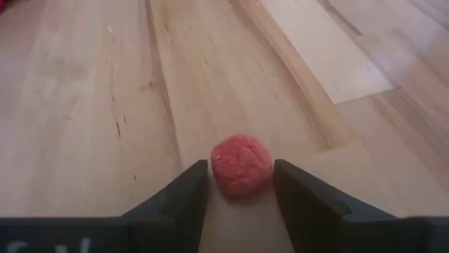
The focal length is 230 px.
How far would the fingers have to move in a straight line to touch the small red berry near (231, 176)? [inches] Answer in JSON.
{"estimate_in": 0.6}

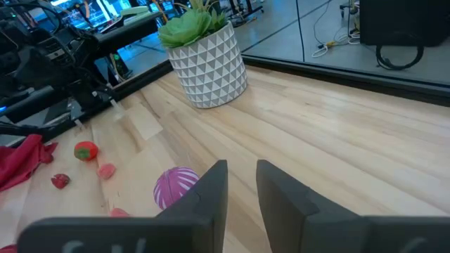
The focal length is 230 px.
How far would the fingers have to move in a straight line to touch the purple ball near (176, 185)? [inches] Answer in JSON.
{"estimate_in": 6.3}

